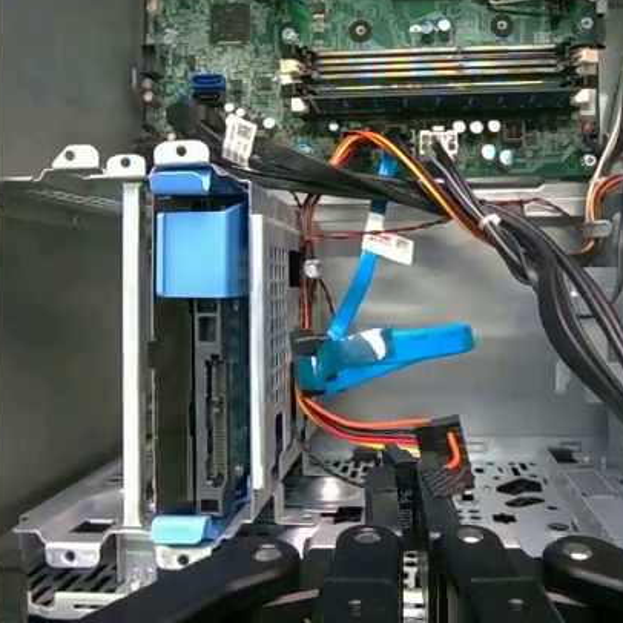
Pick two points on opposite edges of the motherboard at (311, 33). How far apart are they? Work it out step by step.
Real size ~ 24.2 cm
Edge pixels: (148, 33), (599, 33)
Apparent size = 599 - 148 = 451 px
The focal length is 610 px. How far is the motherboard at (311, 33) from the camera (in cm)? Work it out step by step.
Distance from the camera = focal length * real size / apparent size = 610 * 24.2 / 451 = 32.7 cm
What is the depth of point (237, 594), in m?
0.097
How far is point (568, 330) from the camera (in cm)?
21.3
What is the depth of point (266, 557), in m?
0.106
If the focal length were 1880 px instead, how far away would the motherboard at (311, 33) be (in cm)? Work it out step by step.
Distance from the camera = focal length * real size / apparent size = 1880 * 24.2 / 451 = 100.9 cm
